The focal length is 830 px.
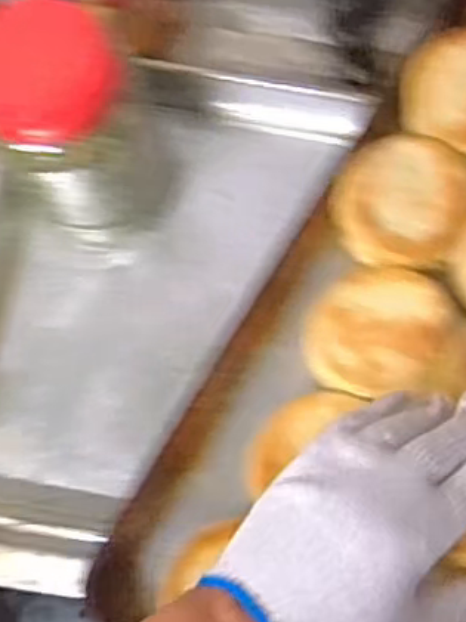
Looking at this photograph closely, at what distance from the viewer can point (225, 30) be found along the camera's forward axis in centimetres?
85.9

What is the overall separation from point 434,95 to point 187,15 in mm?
300

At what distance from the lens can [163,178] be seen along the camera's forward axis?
74.4cm

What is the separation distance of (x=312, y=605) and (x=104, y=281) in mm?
443

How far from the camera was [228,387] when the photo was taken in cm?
63.4

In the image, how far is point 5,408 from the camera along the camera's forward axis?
719 mm

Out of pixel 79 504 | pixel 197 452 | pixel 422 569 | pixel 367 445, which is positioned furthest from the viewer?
pixel 79 504

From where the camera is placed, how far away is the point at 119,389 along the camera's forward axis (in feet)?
2.280

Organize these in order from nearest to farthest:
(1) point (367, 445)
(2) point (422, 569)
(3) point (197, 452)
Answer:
(2) point (422, 569) → (1) point (367, 445) → (3) point (197, 452)

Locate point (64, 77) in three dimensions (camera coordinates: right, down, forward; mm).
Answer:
(-116, -162, 606)

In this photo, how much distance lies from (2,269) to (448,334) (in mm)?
387

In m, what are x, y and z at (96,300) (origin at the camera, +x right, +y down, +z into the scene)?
(-0.117, -0.008, 0.743)

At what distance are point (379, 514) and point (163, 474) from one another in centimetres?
27.1

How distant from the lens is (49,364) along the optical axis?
733 millimetres

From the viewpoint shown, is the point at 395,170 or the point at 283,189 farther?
the point at 283,189

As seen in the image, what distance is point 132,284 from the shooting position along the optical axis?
2.438ft

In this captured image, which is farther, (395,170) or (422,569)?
(395,170)

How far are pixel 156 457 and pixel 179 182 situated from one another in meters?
0.255

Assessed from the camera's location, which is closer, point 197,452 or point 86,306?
point 197,452

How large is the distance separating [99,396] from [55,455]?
0.061 metres

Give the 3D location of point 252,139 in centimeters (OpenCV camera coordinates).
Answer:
(1.8, -14.6, 72.2)

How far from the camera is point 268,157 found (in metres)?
0.717

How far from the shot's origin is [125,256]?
74.7cm
